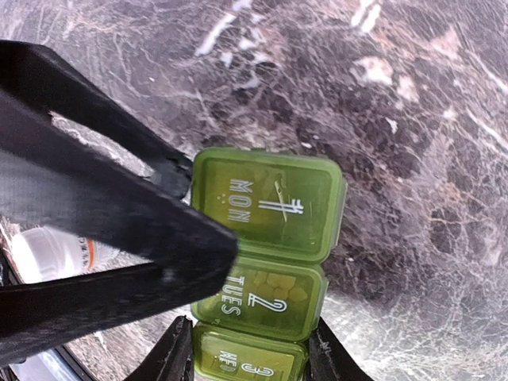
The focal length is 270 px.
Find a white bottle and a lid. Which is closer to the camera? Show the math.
White bottle: at (46, 253), depth ~ 10.2 cm
Lid: at (281, 202), depth ~ 6.9 cm
Depths: 6.9 < 10.2
Answer: lid
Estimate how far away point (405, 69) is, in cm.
8.7
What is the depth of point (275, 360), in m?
0.077
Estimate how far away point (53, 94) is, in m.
0.067
